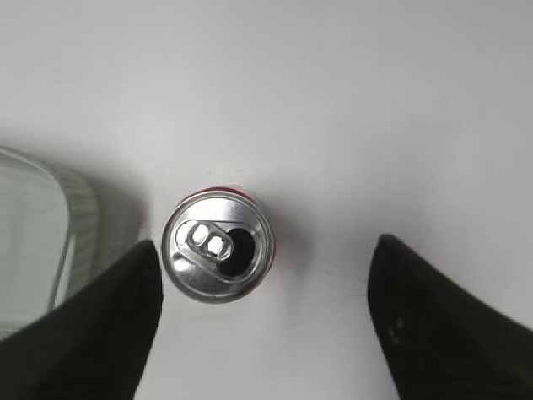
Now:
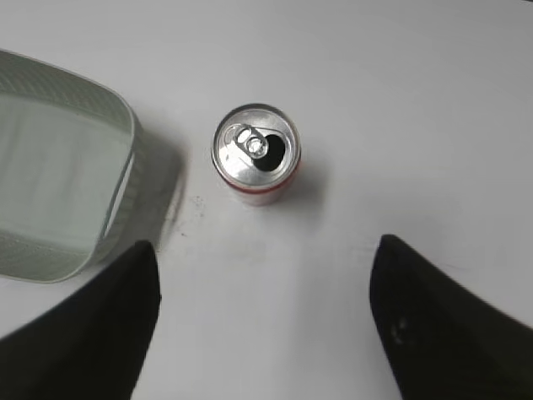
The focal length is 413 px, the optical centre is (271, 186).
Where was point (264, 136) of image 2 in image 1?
[226, 231]
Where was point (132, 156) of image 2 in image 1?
[74, 237]
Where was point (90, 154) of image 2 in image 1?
[33, 214]
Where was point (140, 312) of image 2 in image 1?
on the gripper
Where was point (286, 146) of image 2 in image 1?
[254, 240]
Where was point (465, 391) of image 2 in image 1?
on the gripper
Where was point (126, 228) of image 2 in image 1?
hidden
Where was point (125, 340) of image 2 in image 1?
on the gripper
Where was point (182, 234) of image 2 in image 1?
hidden
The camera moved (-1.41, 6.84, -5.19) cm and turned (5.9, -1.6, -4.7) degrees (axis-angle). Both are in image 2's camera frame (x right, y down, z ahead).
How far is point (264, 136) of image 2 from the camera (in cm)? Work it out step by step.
Match in image 1: (226, 231)
Lens distortion: small
Corrected for the turn = (226, 231) rotated by (-5.9, 1.6, 4.7) degrees = (232, 271)
Parallax in y = 271 − 136 = 135 px
Pixels from centre = 271 − 186 = 85 px
Depth = (focal length × move down − pixels from centre × move ahead) / parallax = (413 × 6.84 − 85 × (-5.19)) / 135 = (2824.92 − (-441.15)) / 135 = 3266.07 / 135 = 24.2 cm
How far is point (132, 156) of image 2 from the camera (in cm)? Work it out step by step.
Match in image 1: (74, 237)
Lens distortion: small
Corrected for the turn = (74, 237) rotated by (-5.9, 1.6, 4.7) degrees = (80, 264)
Parallax in y = 264 − 156 = 108 px
Pixels from centre = 264 − 186 = 78 px
Depth = (focal length × move down − pixels from centre × move ahead) / parallax = (413 × 6.84 − 78 × (-5.19)) / 108 = (2824.92 − (-404.82)) / 108 = 3229.74 / 108 = 29.9 cm
